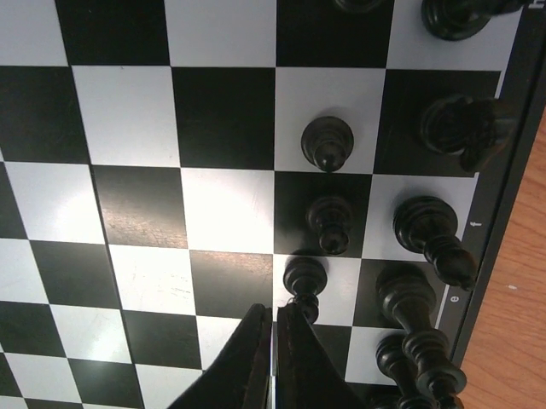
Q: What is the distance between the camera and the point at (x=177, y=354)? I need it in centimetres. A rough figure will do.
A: 15 centimetres
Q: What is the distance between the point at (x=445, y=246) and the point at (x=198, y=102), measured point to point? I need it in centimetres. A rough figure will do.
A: 8 centimetres
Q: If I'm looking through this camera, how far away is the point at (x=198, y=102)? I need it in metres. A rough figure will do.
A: 0.10 metres
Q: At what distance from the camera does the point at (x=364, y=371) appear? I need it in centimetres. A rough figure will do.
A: 14 centimetres
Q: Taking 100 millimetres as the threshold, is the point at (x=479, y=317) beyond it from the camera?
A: yes
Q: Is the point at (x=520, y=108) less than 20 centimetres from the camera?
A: yes
